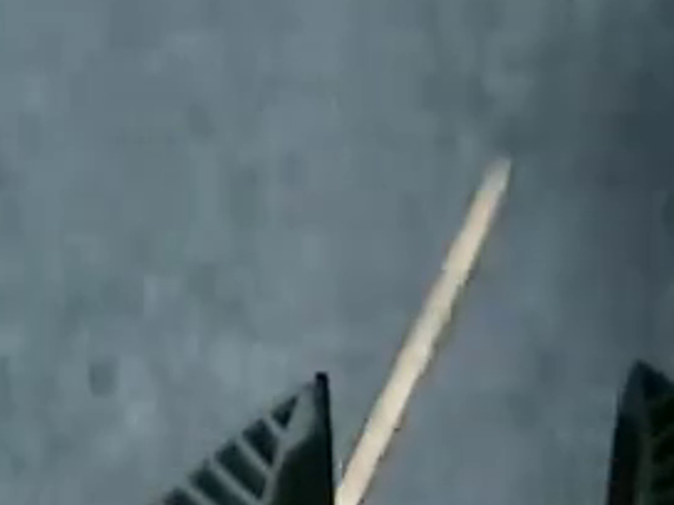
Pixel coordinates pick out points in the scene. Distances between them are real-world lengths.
The Euclidean distance from point <147, 194> to point <226, 16> measures 5 cm.
The camera is separated from point <486, 271> by 25 cm.
The estimated distance from point <231, 95> to point <204, 417> is 7 cm.
The direct distance between point <486, 271> and point <345, 159> works out to 4 cm.
Measured from the camera, point <204, 417> is 25 cm away.
Point <147, 194> is at a depth of 26 cm.
The camera sees point <345, 159> at a depth of 26 cm.
